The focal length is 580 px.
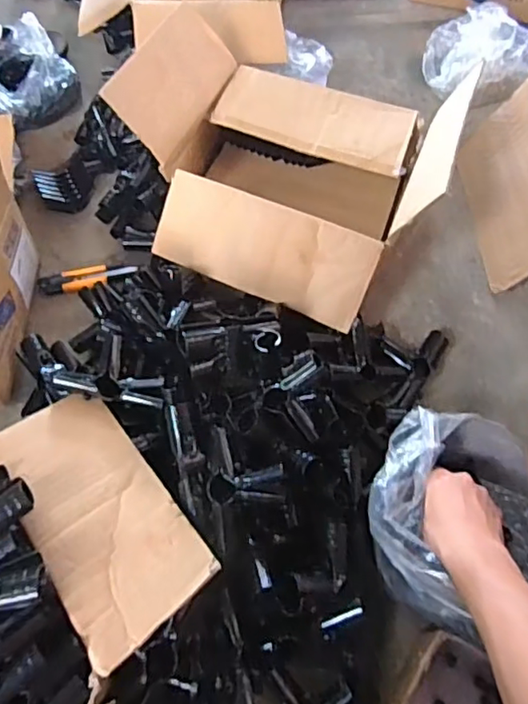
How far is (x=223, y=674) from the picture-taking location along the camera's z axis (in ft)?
2.092

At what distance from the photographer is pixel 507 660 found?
0.476m

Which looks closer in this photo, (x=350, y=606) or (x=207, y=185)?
(x=350, y=606)

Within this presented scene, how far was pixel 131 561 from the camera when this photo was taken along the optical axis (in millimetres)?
616

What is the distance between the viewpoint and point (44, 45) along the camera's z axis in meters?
0.985

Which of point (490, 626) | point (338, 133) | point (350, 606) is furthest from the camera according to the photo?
point (338, 133)

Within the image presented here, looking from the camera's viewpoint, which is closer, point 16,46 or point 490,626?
point 490,626

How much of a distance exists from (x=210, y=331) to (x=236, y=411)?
3.91 inches

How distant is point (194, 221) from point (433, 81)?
1.857 ft

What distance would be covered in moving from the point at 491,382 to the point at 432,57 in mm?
652

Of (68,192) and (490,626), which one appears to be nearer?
(490,626)

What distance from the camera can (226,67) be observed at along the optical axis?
88.8 centimetres

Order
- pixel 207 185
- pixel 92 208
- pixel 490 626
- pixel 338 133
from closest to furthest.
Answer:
pixel 490 626
pixel 207 185
pixel 338 133
pixel 92 208

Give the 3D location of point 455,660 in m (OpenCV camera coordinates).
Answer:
(0.202, 0.317, 0.690)

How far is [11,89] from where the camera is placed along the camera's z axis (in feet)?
3.369

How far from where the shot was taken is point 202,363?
70.9 cm

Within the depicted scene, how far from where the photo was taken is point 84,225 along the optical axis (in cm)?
91.9

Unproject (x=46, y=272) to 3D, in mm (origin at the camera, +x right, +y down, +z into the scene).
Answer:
(-350, -132, 916)

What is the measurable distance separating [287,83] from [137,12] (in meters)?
0.312

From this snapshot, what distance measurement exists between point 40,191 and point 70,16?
0.499 metres

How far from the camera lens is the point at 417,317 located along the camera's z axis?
87.2 cm

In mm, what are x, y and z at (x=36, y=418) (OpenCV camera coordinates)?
(-261, 70, 682)

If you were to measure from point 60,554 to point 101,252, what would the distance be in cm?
48.1
